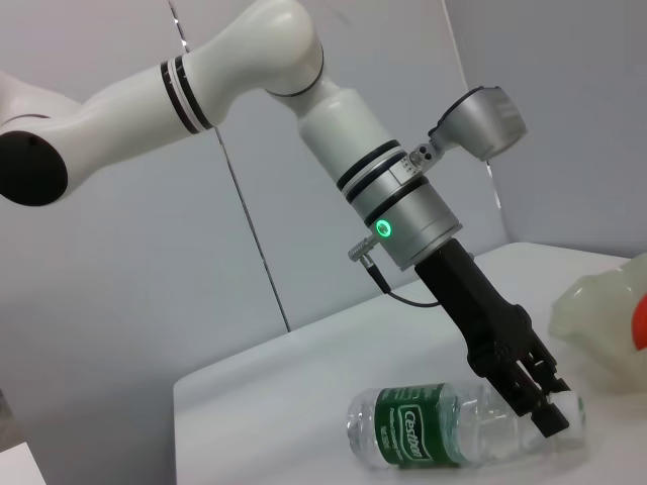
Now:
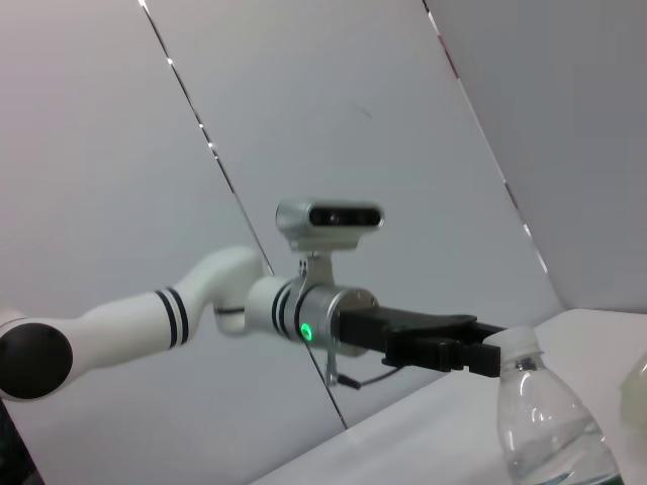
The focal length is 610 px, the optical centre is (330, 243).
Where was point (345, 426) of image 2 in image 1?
[288, 329]
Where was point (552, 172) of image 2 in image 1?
[520, 104]
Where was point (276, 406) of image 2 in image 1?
[224, 303]
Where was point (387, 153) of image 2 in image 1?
[361, 65]
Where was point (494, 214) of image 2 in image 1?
hidden
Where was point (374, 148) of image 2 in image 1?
[349, 58]
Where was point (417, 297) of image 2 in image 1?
hidden
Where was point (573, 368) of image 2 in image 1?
[510, 292]
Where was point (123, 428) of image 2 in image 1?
[69, 308]
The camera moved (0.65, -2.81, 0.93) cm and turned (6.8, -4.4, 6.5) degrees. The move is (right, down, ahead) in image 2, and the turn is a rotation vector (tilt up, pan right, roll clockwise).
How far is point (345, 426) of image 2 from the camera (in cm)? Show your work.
Same point in image 1: (288, 329)
Lens distortion: small
With the camera's turn undone = (288, 329) rotated by (-6.8, 4.4, -6.5) degrees = (349, 406)
Disparity in y = 406 − 426 = -20 px
Pixels from centre = 406 − 243 = 163 px
Depth = (focal length × move down − pixels from centre × move ahead) / disparity = (610 × (-2.81) − 163 × 0.93) / (-20) = (-1714.1 − 151.59) / (-20) = -1865.69 / (-20) = 93.3 cm
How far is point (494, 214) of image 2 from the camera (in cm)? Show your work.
Same point in image 1: hidden, so can't triangulate
Estimated depth ≈ 99.1 cm
